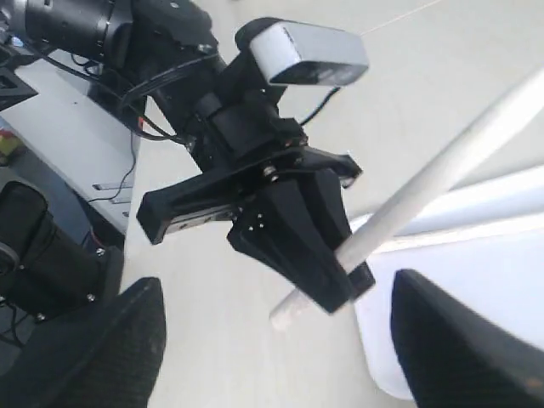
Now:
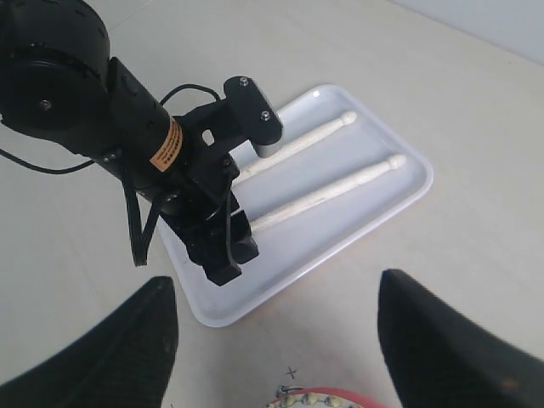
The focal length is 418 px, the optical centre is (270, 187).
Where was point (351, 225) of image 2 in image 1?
out of view
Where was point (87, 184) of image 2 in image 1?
hidden
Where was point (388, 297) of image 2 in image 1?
on the gripper
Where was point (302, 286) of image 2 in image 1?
hidden
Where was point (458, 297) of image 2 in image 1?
out of view
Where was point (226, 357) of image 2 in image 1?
out of view
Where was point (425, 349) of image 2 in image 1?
on the gripper
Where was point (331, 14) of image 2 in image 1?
out of view
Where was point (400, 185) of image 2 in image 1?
out of view
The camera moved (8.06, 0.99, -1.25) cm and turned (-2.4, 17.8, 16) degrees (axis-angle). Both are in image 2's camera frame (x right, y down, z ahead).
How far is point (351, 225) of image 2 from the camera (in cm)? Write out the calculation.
In image 1: out of view, so can't triangulate
Estimated depth ≈ 39.0 cm
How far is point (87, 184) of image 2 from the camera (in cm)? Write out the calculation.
In image 1: hidden, so can't triangulate
Estimated depth ≈ 54.5 cm
